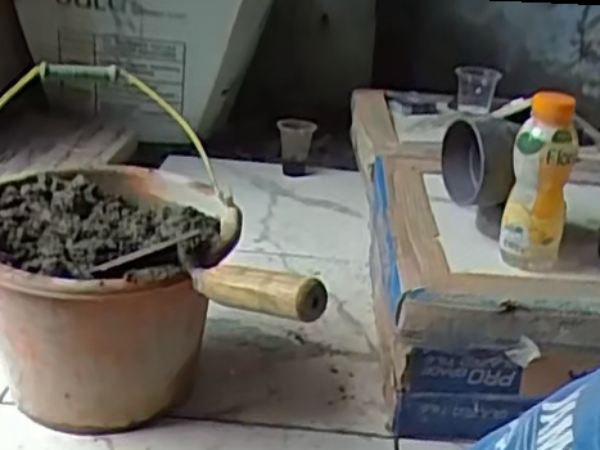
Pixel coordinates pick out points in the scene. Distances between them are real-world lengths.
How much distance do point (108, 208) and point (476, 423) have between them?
0.439 m

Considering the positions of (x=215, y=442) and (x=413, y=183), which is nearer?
(x=215, y=442)

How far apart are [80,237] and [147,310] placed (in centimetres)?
16.0

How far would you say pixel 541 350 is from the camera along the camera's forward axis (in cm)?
75.9

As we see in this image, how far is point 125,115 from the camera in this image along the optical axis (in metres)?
1.575

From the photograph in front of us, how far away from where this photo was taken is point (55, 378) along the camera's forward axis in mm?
755

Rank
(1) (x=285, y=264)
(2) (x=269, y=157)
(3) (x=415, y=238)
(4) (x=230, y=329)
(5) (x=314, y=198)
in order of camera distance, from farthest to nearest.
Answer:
(2) (x=269, y=157) > (5) (x=314, y=198) > (1) (x=285, y=264) > (4) (x=230, y=329) > (3) (x=415, y=238)

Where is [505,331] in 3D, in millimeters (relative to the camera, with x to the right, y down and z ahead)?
(196, 101, 766)

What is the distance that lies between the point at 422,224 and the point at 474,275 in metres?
0.128

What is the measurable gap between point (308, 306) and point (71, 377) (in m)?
0.273

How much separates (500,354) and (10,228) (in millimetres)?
500

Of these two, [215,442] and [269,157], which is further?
[269,157]

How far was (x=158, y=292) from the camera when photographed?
0.696 m

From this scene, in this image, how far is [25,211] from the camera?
2.787 feet

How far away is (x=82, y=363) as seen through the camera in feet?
2.420

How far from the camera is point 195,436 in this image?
79.6 centimetres

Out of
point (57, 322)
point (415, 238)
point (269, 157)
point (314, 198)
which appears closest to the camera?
point (57, 322)

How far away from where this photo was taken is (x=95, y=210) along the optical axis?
0.857 meters

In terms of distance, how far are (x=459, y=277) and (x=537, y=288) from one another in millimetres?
76

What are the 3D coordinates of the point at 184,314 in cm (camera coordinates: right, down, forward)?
(-10.4, 8.1, 73.6)

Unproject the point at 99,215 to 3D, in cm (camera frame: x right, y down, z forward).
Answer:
(-20.7, -1.0, 84.6)

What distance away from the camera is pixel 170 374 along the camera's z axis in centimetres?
78.2
